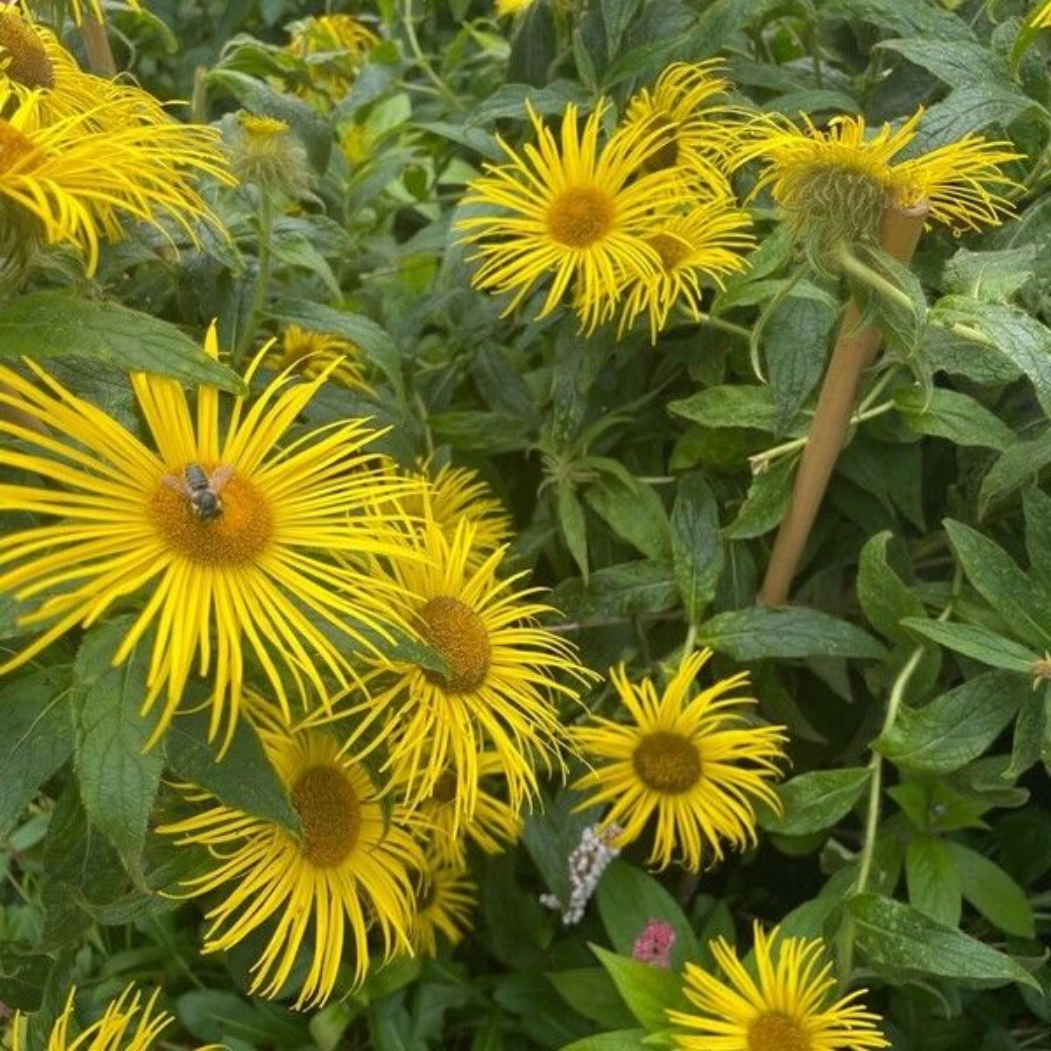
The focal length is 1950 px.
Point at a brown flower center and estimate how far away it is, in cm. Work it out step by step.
Position in the image: (219, 529)
Opposite edges: (153, 519), (272, 528)
Size in pixels = √((272 - 153)² + (528 - 519)²) = 119 px
Physical size ≈ 3.5 cm
Depth = focal length · physical size / size in pixels = 1950 · 3.5 / 119 = 57.4 cm
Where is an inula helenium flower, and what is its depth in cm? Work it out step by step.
Position in the image: (682, 766)
Opposite edges: (594, 717), (755, 820)
Size in pixels = √((755 - 594)² + (820 - 717)²) = 191 px
Physical size ≈ 7.2 cm
Depth = focal length · physical size / size in pixels = 1950 · 7.2 / 191 = 73.5 cm
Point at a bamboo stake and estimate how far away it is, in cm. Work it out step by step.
Position in the image: (834, 412)
Opposite edges: (768, 605), (922, 202)
Size in pixels = √((922 - 768)² + (605 - 202)²) = 431 px
Physical size ≈ 15.4 cm
Depth = focal length · physical size / size in pixels = 1950 · 15.4 / 431 = 69.7 cm
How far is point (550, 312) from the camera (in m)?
0.78
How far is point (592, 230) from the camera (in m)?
0.75
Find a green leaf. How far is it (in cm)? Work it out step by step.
Position in the image: (114, 740)
Opposite edges: (104, 624), (132, 871)
Size in pixels = √((132 - 104)² + (871 - 624)²) = 249 px
Physical size ≈ 7.1 cm
Depth = focal length · physical size / size in pixels = 1950 · 7.1 / 249 = 55.6 cm
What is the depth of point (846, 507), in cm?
80.8
